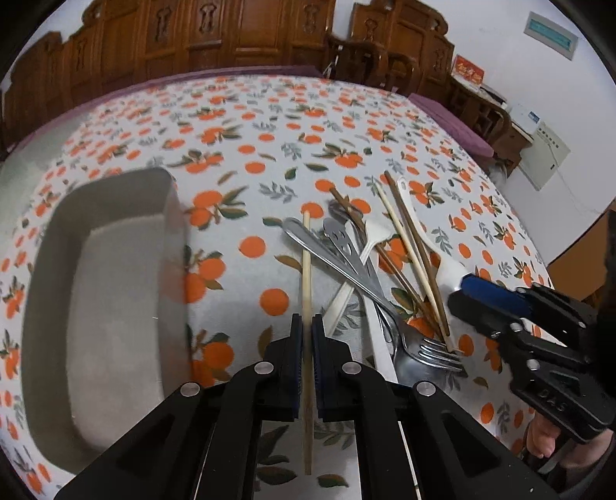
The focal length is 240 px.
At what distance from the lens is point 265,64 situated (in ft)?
2.830

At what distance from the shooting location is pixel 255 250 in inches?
7.30

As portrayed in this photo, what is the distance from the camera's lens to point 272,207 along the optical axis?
0.214 metres

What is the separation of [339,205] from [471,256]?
0.550 feet

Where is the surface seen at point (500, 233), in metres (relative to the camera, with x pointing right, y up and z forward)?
(0.294, 0.030, 0.277)

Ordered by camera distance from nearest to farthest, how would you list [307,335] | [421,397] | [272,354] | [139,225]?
[421,397] < [272,354] < [307,335] < [139,225]

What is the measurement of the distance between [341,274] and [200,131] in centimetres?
26.6

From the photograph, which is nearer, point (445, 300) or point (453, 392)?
point (453, 392)

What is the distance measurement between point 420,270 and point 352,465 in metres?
0.168

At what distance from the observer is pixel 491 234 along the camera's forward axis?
0.269m

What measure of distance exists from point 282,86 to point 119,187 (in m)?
0.411

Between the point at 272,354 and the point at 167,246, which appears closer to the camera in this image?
the point at 272,354

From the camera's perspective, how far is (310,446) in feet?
0.335

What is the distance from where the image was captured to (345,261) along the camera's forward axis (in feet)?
0.597

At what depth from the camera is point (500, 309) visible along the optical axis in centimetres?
10.3

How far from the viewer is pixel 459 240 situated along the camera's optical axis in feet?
0.793

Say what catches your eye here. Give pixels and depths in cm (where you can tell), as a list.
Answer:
- grey tray (55,292)
- pale chopstick (306,262): 17.1 cm

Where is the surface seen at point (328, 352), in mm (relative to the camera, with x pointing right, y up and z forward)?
(8, -41, 88)
